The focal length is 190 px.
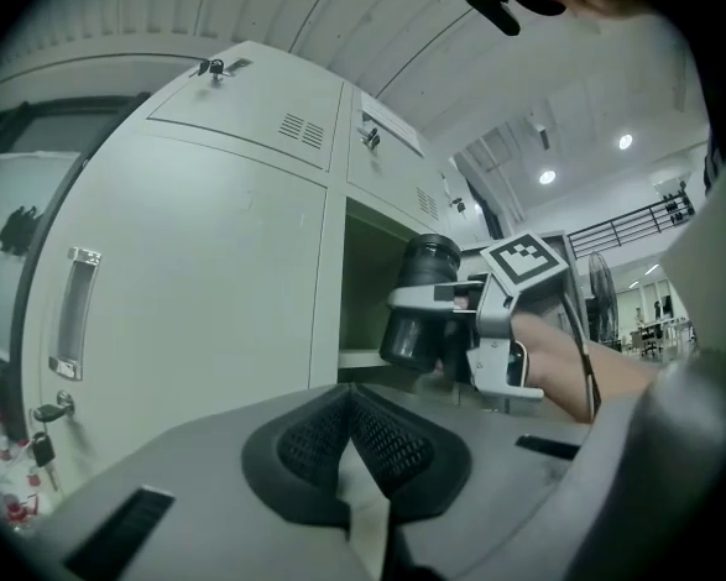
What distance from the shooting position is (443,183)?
0.514 metres

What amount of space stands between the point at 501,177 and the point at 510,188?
446 mm

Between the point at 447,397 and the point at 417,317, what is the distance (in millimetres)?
254

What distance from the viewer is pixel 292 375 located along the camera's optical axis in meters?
0.160

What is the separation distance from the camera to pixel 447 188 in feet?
1.703

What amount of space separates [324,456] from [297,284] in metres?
0.150

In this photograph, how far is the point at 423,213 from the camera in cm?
38.0

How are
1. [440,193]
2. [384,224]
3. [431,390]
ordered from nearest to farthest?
[384,224], [431,390], [440,193]

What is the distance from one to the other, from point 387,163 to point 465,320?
0.340 m

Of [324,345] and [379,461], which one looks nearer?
[379,461]

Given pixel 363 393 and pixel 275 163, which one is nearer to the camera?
pixel 363 393

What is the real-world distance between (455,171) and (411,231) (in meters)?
0.581

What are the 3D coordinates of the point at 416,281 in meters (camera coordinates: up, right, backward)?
(0.011, 0.065, -0.225)

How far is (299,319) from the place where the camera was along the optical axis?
0.177 meters

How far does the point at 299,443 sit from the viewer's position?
0.200 feet

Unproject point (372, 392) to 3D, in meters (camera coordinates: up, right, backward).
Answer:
(-0.056, 0.006, -0.095)

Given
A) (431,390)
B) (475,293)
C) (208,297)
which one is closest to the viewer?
(208,297)

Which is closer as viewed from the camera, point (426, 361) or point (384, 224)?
point (426, 361)

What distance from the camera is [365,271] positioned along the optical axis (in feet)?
1.206

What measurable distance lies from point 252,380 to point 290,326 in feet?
0.196

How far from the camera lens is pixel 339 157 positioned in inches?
10.41

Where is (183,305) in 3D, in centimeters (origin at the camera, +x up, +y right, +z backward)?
(-1.2, -14.8, -11.6)

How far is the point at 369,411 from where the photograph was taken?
0.285 ft
